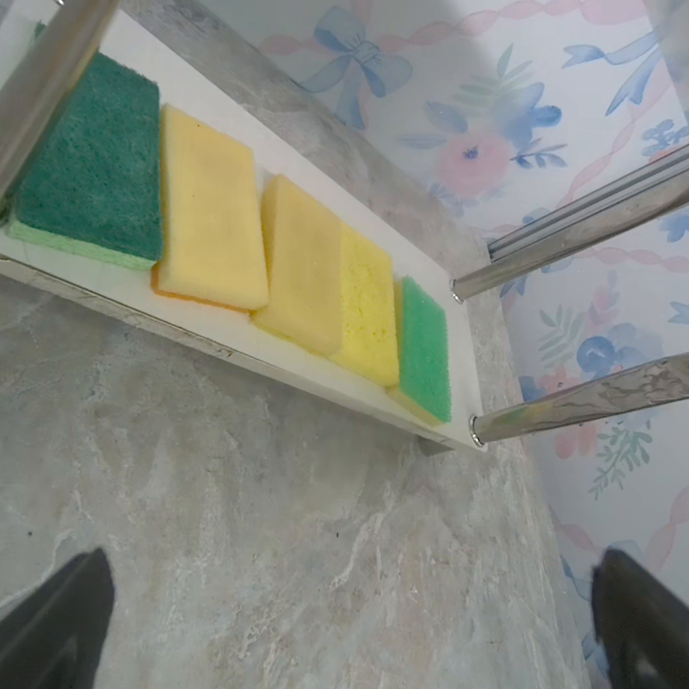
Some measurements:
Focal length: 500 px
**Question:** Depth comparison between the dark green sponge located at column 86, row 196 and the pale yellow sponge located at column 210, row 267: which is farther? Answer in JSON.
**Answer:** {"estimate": "pale yellow sponge"}

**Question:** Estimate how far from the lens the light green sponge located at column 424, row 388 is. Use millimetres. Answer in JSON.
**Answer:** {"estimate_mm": 434}

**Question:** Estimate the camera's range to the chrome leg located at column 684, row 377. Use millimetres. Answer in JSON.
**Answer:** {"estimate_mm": 418}

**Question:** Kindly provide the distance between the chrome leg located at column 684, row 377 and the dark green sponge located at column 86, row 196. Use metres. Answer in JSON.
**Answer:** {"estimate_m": 0.457}

